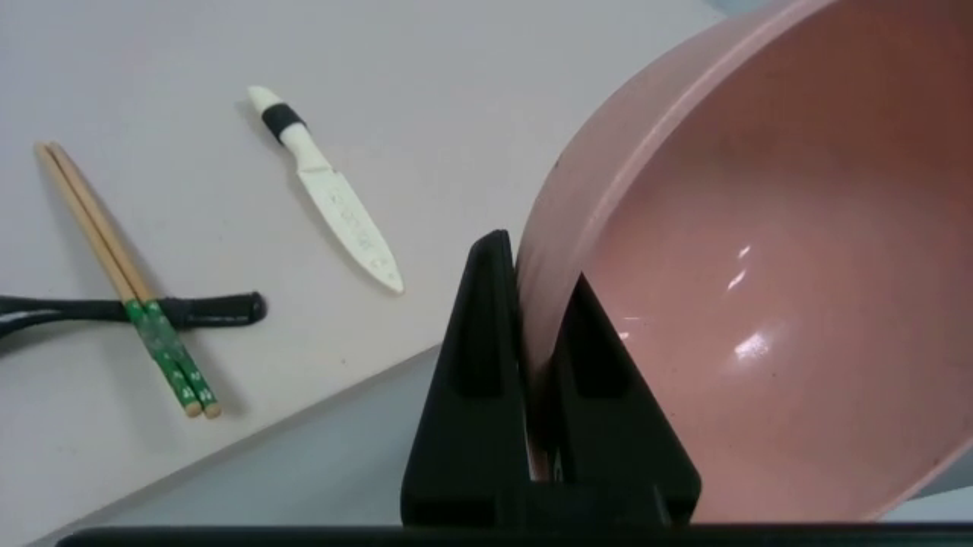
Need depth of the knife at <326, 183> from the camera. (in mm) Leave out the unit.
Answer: 337
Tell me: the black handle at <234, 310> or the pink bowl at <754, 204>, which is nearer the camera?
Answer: pink bowl
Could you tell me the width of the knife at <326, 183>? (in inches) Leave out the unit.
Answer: 1.1
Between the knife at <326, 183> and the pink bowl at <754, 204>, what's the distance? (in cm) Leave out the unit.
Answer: 27.0
